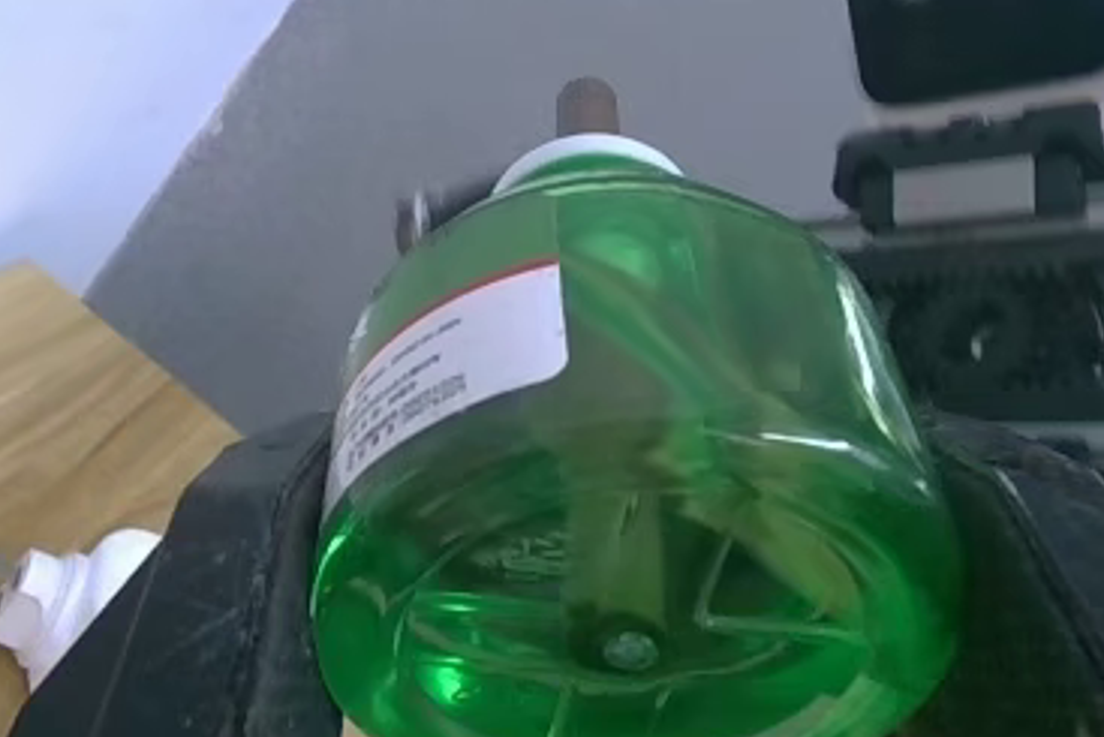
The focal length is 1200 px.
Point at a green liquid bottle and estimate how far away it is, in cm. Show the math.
Location: (642, 551)
Opposite edges: (334, 439), (948, 524)
Size in the image = sqrt((948 - 334)**2 + (524 - 439)**2) = 620 px
Actual size ~ 4.1 cm
Depth = focal length * actual size / size in the image = 1200 * 4.1 / 620 = 7.9 cm
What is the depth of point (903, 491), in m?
0.07
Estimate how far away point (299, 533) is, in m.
0.08
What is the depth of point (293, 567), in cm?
7.8
